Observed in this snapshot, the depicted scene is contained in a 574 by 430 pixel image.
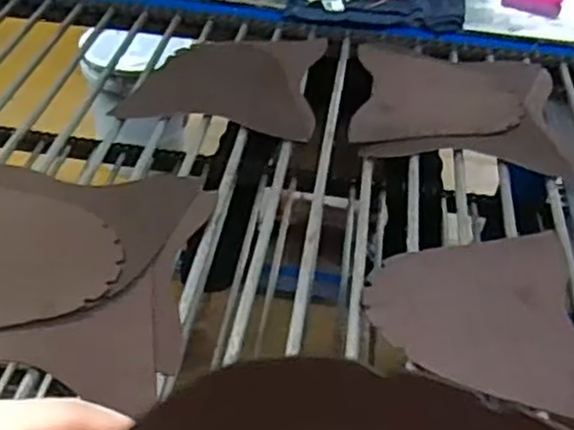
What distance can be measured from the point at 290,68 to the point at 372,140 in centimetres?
21.1

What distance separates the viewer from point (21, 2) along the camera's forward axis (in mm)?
1146

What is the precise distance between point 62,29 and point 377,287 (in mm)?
697

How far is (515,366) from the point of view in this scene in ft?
2.177

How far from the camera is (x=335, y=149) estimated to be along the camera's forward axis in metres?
0.919

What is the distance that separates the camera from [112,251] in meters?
0.733

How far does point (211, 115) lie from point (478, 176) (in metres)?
0.362

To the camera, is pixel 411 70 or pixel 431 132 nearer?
pixel 431 132

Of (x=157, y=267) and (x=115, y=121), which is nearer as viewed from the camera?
(x=157, y=267)

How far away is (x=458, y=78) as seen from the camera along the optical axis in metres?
1.053

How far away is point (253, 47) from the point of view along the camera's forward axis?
3.620 ft

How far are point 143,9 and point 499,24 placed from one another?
0.581 meters

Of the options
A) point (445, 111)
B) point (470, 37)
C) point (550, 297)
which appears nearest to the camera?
point (550, 297)

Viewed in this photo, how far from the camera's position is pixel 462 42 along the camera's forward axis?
1138 mm

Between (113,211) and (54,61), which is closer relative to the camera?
(113,211)

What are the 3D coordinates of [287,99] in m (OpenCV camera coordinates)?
(0.000, -0.163, 0.997)

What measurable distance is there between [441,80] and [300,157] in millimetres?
276

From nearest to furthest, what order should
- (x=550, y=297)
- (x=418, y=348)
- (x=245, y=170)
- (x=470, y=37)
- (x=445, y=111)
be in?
1. (x=418, y=348)
2. (x=550, y=297)
3. (x=245, y=170)
4. (x=445, y=111)
5. (x=470, y=37)

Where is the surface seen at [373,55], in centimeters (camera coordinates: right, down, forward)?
(13.1, -24.5, 110.0)

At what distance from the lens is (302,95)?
1.005 meters

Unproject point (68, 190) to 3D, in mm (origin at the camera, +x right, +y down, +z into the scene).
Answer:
(-257, -29, 811)

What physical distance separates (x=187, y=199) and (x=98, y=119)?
0.680 ft

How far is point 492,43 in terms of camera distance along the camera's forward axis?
1140 millimetres
